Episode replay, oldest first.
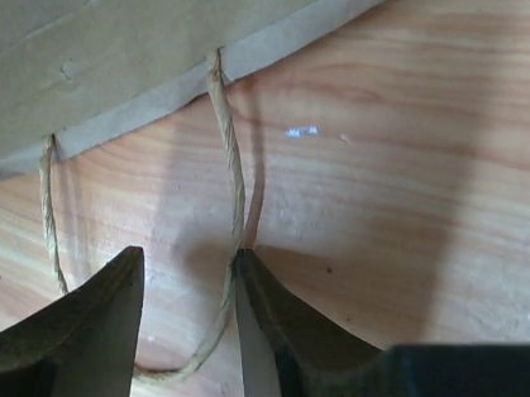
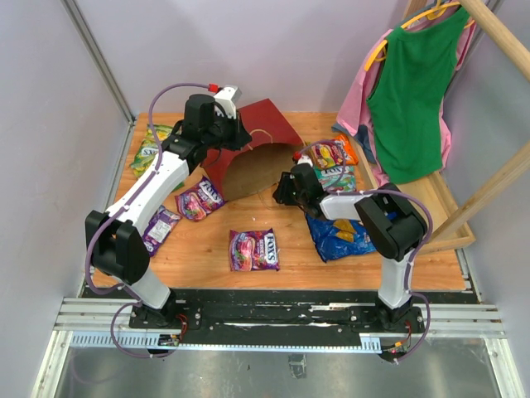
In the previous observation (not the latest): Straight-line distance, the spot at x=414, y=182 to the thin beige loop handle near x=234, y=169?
around 5.2 centimeters
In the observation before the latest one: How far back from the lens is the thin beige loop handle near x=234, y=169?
around 15.2 centimeters
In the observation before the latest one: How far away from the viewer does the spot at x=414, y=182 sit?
around 13.7 centimeters
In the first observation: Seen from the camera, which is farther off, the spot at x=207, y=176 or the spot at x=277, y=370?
the spot at x=207, y=176
